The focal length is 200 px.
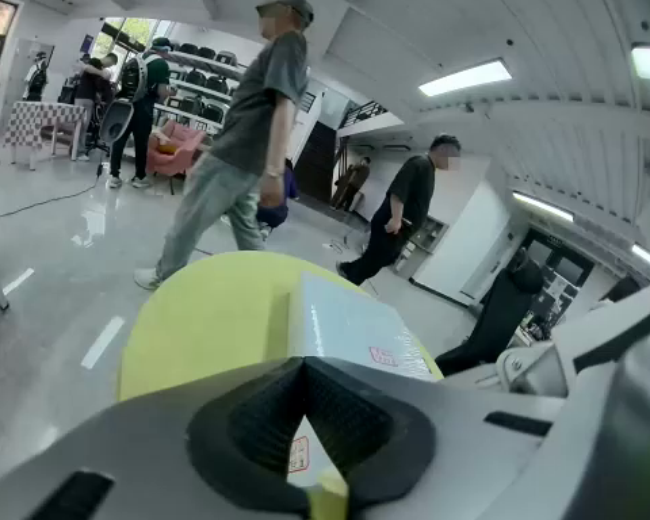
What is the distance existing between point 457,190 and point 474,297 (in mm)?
2662

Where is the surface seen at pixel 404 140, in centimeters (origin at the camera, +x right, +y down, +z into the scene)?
(208.4, -304.1, 469.8)

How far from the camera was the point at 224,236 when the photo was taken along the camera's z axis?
1.878 meters

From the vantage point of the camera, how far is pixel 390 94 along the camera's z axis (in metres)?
2.956

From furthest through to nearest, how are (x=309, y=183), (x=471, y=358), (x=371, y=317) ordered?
1. (x=309, y=183)
2. (x=471, y=358)
3. (x=371, y=317)

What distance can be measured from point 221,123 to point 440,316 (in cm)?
451.0

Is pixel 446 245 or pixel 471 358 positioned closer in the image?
pixel 471 358

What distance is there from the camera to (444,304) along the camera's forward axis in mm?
3783

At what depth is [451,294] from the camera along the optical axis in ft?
13.781

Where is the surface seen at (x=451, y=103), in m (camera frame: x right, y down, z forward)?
(1.943, -2.290, 2.384)

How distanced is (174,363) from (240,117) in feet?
2.885

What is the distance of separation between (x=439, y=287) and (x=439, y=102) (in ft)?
11.032

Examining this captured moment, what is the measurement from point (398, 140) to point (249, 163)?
213.70 inches

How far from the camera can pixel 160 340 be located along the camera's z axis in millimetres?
178

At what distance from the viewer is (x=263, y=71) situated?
620mm

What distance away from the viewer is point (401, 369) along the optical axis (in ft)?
0.907

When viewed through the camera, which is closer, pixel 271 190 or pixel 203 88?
pixel 271 190

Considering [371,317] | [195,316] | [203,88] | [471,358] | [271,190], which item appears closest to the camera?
[195,316]

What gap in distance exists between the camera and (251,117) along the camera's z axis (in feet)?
2.229

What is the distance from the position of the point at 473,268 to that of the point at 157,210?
548.0cm

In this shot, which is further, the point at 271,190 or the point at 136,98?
the point at 136,98

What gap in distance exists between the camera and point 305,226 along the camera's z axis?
3.564 meters

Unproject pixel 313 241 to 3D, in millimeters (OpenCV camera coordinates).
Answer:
(-172, -279, 3086)
